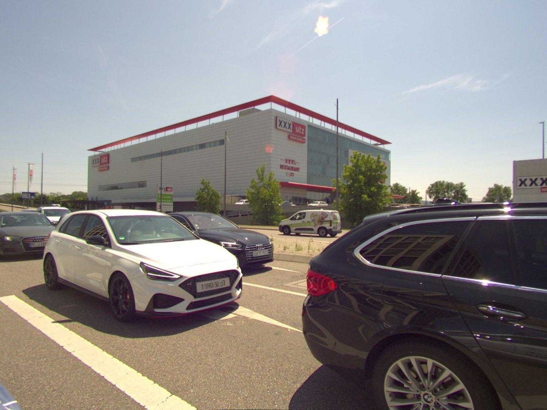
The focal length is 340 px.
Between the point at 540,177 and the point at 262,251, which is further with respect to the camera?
the point at 540,177

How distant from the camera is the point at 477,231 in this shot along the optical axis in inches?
84.2

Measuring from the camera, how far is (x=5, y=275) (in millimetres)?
7366

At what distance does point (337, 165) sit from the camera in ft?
102

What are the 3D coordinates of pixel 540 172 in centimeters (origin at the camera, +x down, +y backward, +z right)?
(-271, -3046, 2266)

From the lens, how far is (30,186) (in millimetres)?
70649

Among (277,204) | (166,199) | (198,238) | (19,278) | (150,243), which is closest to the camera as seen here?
(150,243)

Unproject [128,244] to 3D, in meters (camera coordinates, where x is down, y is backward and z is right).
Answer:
(0.54, -4.71, -2.05)

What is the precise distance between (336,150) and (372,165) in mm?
5823

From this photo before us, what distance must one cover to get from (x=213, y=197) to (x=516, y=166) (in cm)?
3585

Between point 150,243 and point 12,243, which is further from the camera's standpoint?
point 12,243

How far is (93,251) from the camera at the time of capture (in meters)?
4.85

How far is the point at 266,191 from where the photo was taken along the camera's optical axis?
4179 centimetres

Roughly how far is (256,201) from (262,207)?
131cm

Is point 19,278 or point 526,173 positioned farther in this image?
point 526,173

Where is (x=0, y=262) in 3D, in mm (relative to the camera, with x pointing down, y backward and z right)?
(1571, -9090, -7616)

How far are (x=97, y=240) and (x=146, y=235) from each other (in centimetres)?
132

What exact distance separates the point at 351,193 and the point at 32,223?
28520 mm

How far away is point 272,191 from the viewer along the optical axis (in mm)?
42831

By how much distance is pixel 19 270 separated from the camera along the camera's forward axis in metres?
8.08

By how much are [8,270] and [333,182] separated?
31413 millimetres

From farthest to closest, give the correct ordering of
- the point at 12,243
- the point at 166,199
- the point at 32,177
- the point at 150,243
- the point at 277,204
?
the point at 32,177 → the point at 166,199 → the point at 277,204 → the point at 12,243 → the point at 150,243

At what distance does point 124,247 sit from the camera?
4.53 meters
